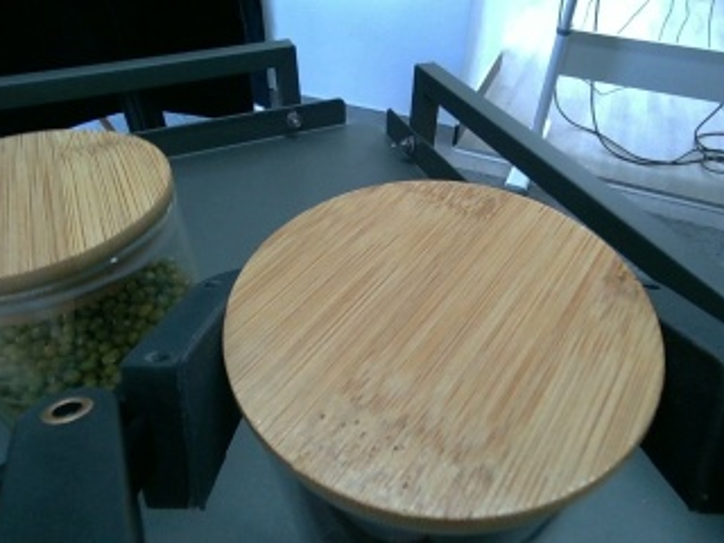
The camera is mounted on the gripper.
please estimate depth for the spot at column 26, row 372 0.119 meters
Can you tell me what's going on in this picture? A robot's dark gripper is positioned around a jar with a round wooden lid, while another jar holding small green beans or seeds stands to the left.
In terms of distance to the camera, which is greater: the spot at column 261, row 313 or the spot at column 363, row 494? the spot at column 261, row 313
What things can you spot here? I can see two clear jars with wooden lids, small green beans or seeds, dark gripper jaws, a dark metal frame and some black cables.
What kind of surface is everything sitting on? The jars are on a flat, dark grey surface with raised dark metal rails around its edge.
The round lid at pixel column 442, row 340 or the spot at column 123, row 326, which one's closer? the round lid at pixel column 442, row 340
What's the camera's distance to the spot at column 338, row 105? 0.321 meters
